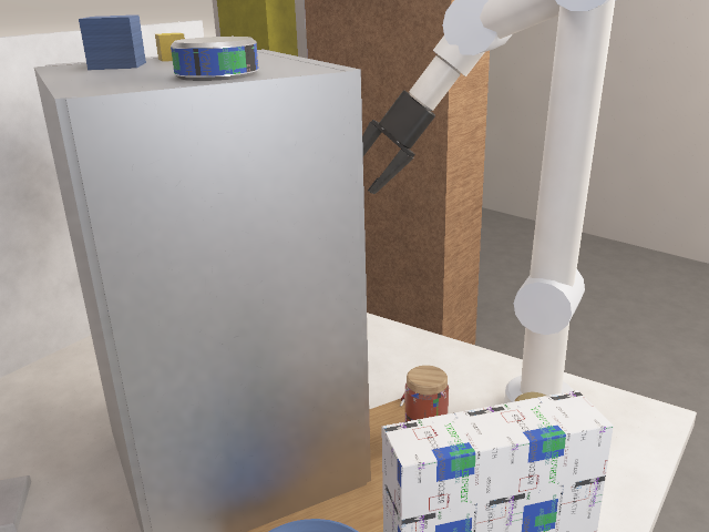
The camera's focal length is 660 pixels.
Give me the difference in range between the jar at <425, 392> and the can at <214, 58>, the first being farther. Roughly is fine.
0.29 m
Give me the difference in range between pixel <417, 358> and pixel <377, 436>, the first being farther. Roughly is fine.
0.20 m
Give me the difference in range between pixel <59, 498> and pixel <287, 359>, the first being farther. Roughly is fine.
0.13 m
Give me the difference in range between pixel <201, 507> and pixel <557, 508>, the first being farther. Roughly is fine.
0.20 m
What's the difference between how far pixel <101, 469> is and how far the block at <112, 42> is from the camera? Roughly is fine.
0.19 m
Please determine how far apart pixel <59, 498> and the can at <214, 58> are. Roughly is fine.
0.63 m
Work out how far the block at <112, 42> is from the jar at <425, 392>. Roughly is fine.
0.59 m
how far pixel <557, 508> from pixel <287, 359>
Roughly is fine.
0.33 m
